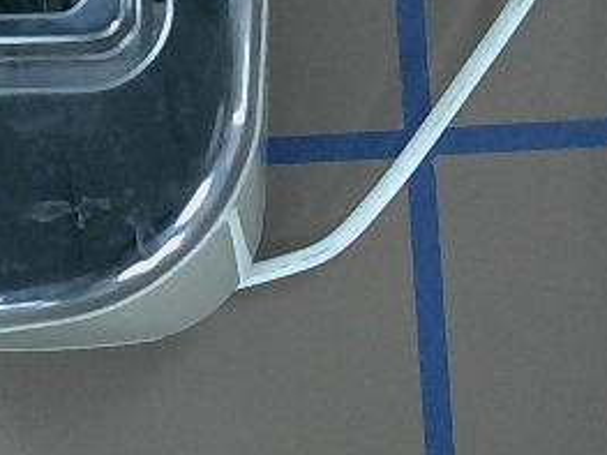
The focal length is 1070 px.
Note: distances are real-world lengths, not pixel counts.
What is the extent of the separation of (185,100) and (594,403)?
0.23 meters

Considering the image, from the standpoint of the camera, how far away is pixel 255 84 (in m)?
0.20

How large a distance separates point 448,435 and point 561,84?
13.2cm

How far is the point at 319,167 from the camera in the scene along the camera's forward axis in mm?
384

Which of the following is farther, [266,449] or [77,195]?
[266,449]

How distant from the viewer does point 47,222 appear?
19.3cm

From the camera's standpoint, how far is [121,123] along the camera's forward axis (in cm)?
19.5

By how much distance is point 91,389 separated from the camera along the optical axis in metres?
0.37

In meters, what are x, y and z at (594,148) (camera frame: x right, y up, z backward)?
(0.103, 0.028, -0.387)

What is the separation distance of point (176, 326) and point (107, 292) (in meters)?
0.15

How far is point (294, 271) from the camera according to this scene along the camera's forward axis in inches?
14.63

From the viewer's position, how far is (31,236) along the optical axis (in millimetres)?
193

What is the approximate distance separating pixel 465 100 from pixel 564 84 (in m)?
0.04

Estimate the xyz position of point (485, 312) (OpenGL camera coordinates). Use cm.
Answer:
(6.4, -3.0, -37.9)

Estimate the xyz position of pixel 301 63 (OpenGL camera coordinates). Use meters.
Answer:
(-0.001, 0.059, -0.389)

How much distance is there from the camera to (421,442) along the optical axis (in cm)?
37.3

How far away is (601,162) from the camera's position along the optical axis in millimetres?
386

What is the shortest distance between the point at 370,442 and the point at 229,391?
0.05 metres

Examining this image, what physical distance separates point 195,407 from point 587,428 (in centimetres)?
13.7
